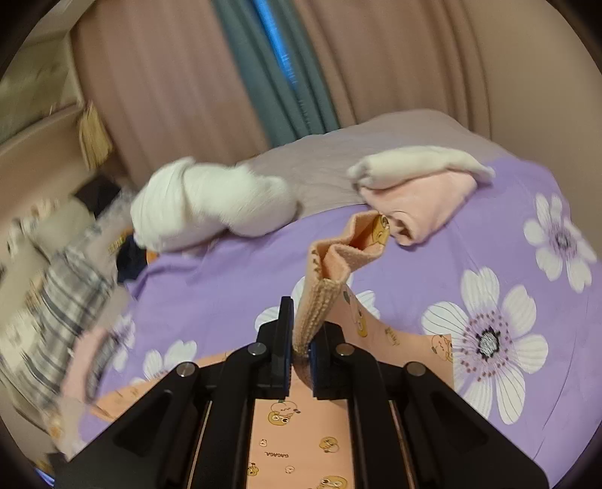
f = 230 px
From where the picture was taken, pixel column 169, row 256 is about 0.551 m away.
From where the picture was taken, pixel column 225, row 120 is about 1.080 m away.
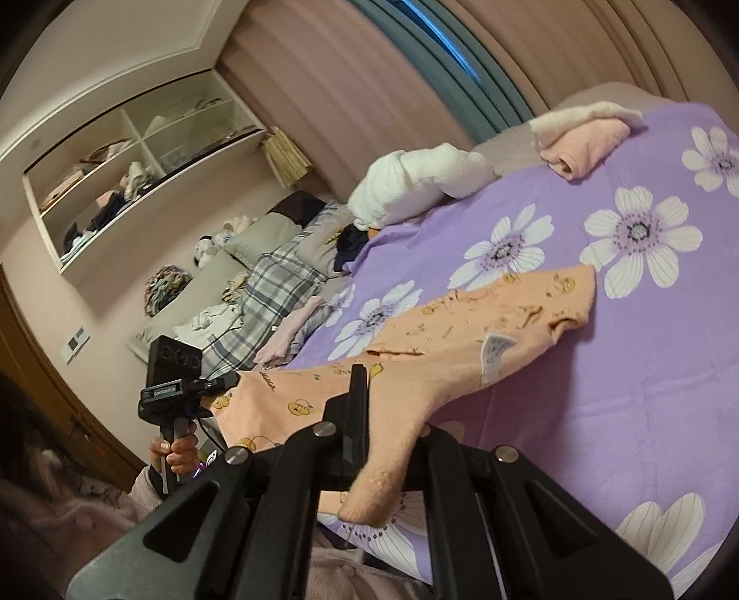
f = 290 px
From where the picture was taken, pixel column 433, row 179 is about 0.677 m away.
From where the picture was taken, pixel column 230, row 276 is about 1.387 m away.
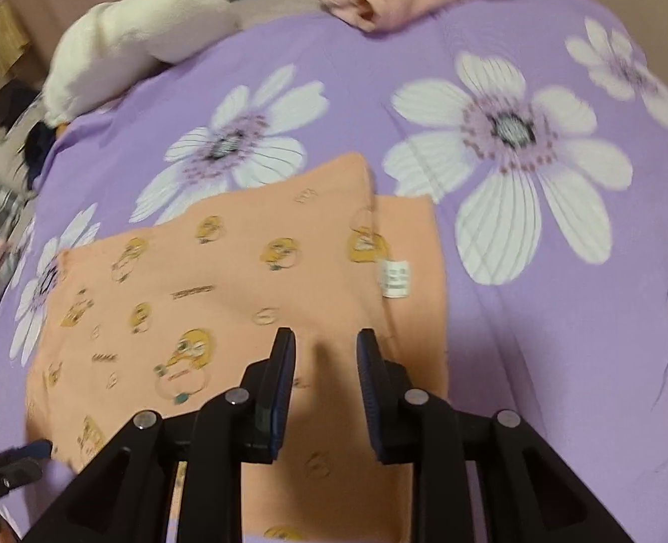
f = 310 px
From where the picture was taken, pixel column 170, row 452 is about 0.062 m away.
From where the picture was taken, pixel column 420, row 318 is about 0.145 m away.
